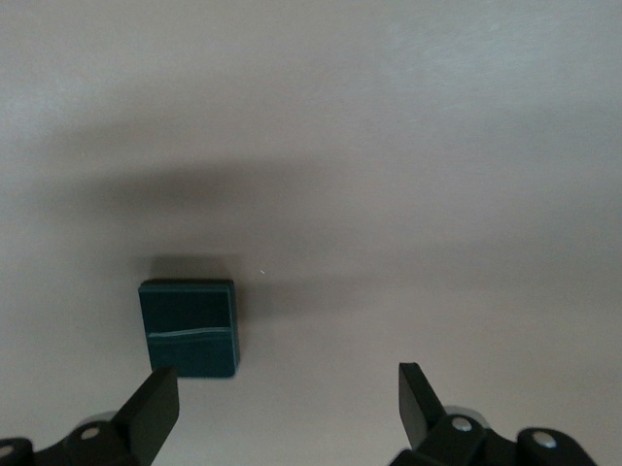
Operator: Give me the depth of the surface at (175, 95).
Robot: It's 26.0 centimeters away.
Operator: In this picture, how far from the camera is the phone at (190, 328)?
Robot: Estimated at 29.2 centimeters.
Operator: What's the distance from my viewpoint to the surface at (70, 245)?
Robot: Maybe 29.4 centimeters.
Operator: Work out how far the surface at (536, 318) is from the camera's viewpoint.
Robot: Depth: 29.8 centimeters.
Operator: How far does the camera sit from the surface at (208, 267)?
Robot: 29.6 centimeters or so.
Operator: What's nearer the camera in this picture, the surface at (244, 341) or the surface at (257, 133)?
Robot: It's the surface at (257, 133).
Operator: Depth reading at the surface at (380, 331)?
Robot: Estimated at 30.6 centimeters.
